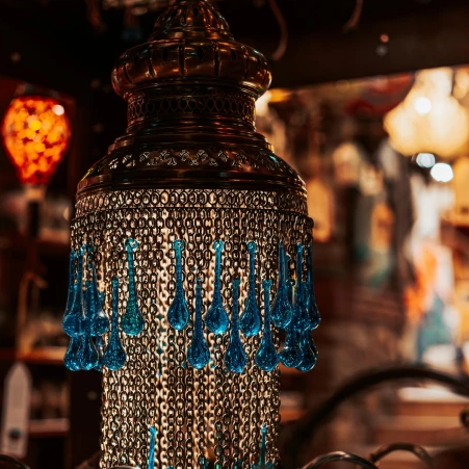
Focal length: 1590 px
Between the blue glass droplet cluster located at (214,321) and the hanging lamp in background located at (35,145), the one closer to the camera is the blue glass droplet cluster.
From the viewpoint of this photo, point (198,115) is 4.8 ft away.
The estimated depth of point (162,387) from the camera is 5.0 ft.
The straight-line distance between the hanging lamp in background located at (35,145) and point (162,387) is 3.1 ft.
